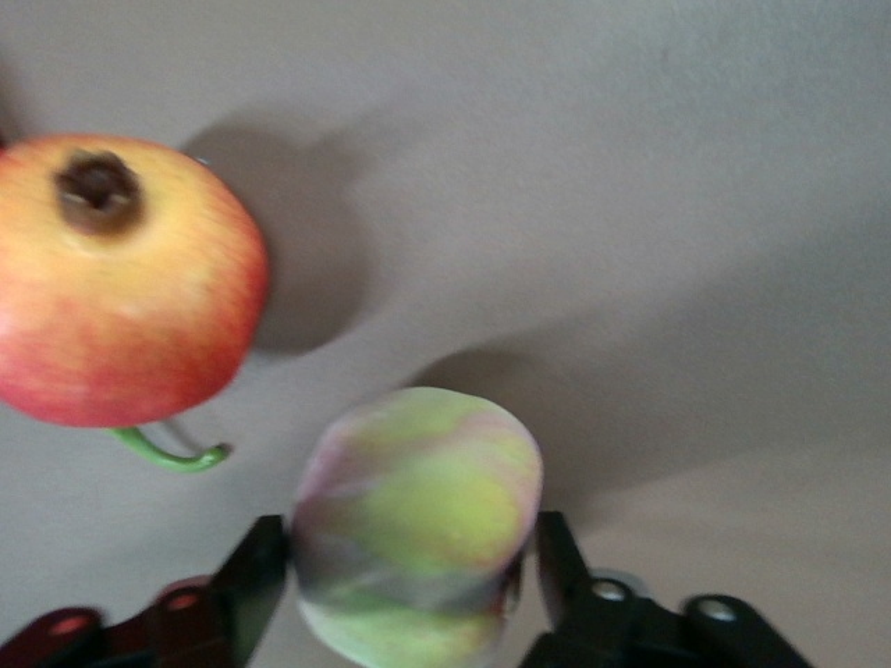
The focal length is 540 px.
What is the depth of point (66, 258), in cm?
11.5
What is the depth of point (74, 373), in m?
0.120
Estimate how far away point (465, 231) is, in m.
0.164
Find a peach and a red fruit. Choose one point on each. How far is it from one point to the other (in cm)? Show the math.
Peach: pixel (419, 535), depth ≈ 12.4 cm
Red fruit: pixel (127, 279), depth ≈ 11.9 cm
Gap in the image plane ≈ 8.8 cm
Depth gap = 12.4 - 11.9 = 0.5 cm
Total distance = sqrt(gap in the image plane^2 + depth gap^2) = sqrt(8.8^2 + 0.5^2) = 8.8 cm
